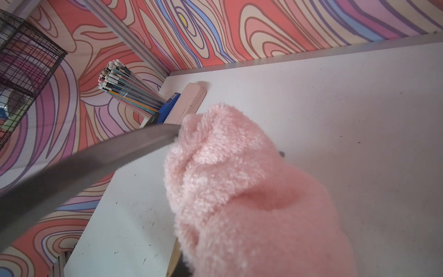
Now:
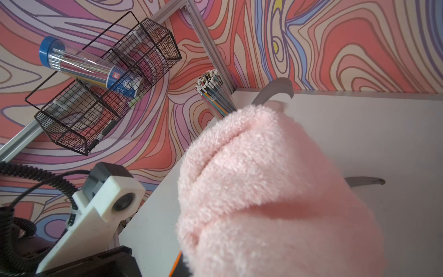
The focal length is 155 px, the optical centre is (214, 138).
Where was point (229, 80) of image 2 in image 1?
[159, 65]
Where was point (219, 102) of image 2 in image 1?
[134, 98]
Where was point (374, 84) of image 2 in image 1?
[281, 47]
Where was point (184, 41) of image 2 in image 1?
[81, 28]
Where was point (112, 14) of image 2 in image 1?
out of view
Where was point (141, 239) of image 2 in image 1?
[83, 266]
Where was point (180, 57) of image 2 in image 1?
[64, 54]
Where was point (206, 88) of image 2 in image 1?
[108, 84]
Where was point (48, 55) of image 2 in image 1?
out of view
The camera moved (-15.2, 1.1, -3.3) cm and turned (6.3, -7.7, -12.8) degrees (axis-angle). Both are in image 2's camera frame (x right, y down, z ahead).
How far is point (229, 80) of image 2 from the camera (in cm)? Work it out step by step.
Match in image 1: (159, 65)
Lens distortion: small, but non-square pixels can throw off triangulation
Depth ≈ 72.3 cm
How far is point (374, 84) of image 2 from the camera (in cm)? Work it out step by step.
Match in image 1: (281, 47)
Lens distortion: small, but non-square pixels can throw off triangulation
Depth ≈ 36.7 cm
